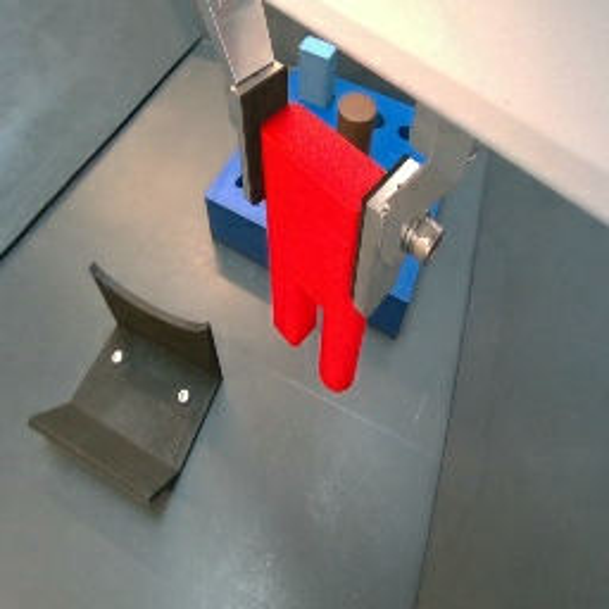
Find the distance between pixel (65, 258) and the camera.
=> 0.423 m.
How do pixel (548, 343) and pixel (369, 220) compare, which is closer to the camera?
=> Pixel (369, 220).
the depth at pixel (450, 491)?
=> 0.302 m.
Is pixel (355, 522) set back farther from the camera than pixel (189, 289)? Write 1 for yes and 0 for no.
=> 0
